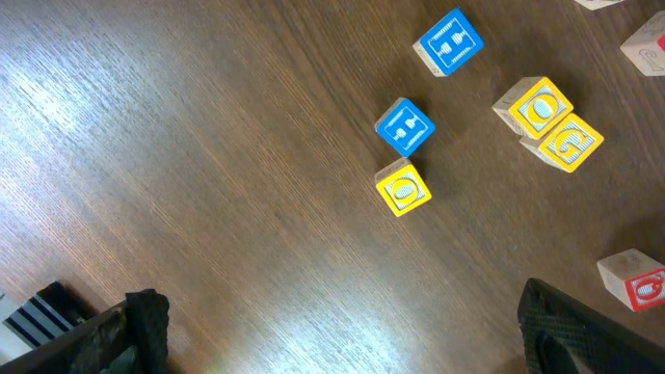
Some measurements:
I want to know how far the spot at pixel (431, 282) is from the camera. 0.30 metres
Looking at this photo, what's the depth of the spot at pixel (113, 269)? 0.32 metres
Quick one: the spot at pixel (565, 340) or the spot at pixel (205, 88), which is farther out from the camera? the spot at pixel (205, 88)
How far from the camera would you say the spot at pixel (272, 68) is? 0.26 metres
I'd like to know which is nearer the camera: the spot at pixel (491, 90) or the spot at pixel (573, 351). the spot at pixel (573, 351)
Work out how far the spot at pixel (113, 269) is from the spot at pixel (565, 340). 0.37 metres
